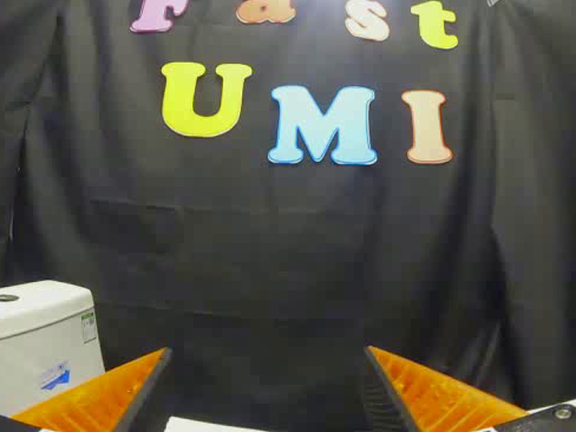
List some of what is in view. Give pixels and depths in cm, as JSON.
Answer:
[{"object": "white tank", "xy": [10, 342], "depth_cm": 40.5}]

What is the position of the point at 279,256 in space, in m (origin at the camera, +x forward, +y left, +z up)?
(1.149, 0.026, -0.140)

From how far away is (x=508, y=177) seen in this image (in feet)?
3.391

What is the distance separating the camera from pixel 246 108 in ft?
4.091

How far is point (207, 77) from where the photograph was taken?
127.1cm

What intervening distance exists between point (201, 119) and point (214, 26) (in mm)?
473

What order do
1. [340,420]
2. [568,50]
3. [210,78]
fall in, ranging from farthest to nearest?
[210,78]
[340,420]
[568,50]

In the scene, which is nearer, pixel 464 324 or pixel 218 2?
pixel 464 324

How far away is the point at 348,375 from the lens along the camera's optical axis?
1.097m

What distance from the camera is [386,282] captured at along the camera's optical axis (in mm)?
1138

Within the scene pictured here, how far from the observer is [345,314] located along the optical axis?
3.683 ft

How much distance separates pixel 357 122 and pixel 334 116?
0.077 meters

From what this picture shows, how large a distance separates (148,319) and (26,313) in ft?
2.308

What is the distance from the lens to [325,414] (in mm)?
1080

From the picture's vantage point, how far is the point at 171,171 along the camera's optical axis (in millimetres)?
1197

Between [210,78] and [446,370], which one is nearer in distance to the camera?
[446,370]

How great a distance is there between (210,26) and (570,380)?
70.39 inches

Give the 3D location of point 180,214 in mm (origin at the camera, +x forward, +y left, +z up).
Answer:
(1173, 336, 4)
